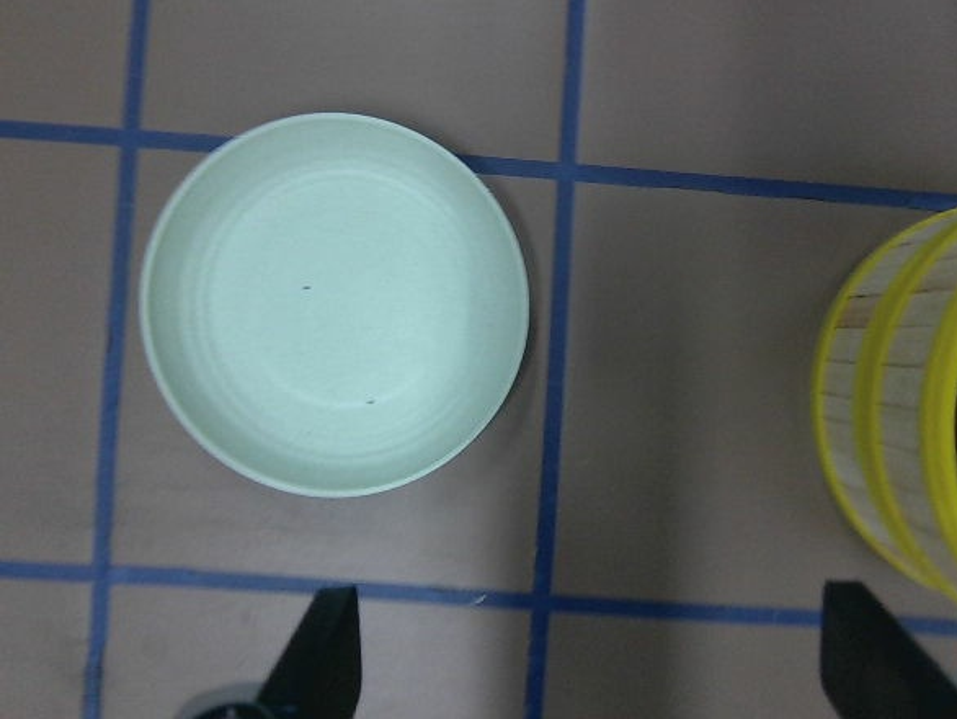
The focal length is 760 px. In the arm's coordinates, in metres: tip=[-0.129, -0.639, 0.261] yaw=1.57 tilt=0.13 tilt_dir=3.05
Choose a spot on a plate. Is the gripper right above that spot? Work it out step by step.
Plate: at (335, 303)
Spot straight below the gripper: (544, 443)
Offset right in the image ~ -0.115 m
Offset up in the image ~ 0.078 m
Image right, in the arm's axes = (cos(yaw), sin(yaw)) = (cos(1.57), sin(1.57)) = (0.001, 1.000)
Image up, in the arm's axes = (-sin(yaw), cos(yaw)) = (-1.000, 0.001)
Move = offset right * image right + offset up * image up = -0.115 * (0.001, 1.000) + 0.078 * (-1.000, 0.001) = (-0.078, -0.115) m
Target = tip + move = (-0.129, -0.639) + (-0.078, -0.115) = (-0.207, -0.754) m
Length of the move = sqrt((-0.078)**2 + (-0.115)**2) = 0.139 m
Lined up (within 0.02 m)? 0.139 >= 0.02, so no
